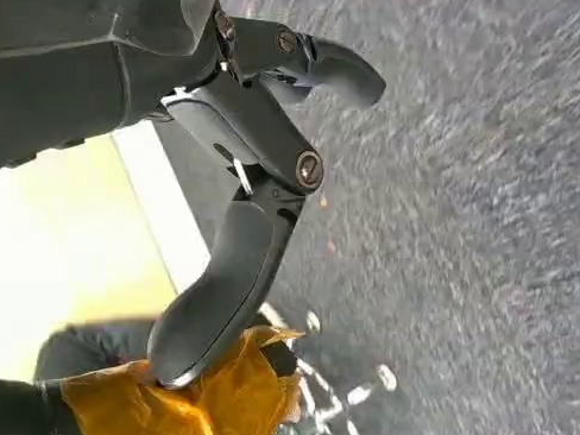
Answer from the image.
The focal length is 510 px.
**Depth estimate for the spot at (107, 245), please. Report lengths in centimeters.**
92.5 centimeters

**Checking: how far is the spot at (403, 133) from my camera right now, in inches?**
21.1 inches

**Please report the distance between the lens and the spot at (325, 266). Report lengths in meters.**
0.718 meters

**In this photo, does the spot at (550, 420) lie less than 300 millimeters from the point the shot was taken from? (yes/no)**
no

